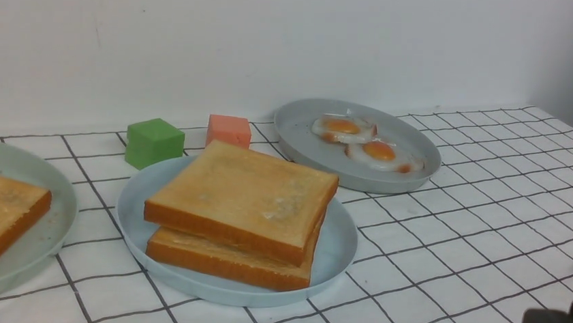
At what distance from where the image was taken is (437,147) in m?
0.731

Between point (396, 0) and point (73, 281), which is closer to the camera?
point (73, 281)

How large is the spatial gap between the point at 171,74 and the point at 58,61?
0.103 m

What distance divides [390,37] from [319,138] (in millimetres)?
164

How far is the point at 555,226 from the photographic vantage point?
613mm

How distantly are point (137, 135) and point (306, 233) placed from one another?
0.189 m

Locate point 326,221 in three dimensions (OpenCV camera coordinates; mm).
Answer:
(33, 50, 511)

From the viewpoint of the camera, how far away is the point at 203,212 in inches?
16.74

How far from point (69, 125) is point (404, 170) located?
328 millimetres

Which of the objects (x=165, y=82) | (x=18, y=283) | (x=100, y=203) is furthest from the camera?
(x=165, y=82)

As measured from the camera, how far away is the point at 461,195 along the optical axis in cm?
63.4

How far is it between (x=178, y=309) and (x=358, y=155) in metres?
0.297

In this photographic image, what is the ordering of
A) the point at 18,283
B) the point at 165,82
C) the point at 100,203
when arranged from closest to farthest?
the point at 18,283 < the point at 100,203 < the point at 165,82

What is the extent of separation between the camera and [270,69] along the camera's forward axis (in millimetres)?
665

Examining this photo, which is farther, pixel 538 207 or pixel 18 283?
pixel 538 207

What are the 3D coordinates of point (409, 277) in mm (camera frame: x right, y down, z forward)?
(101, 95, 496)

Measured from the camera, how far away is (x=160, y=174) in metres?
0.512

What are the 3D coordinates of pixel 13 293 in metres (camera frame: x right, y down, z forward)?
(-0.164, 0.080, 0.379)

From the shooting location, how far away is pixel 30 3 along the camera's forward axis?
1.688 feet

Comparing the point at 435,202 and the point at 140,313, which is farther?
the point at 435,202

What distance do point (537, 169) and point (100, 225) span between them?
523 mm

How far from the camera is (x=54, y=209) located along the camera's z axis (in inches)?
17.69

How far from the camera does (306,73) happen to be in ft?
2.276
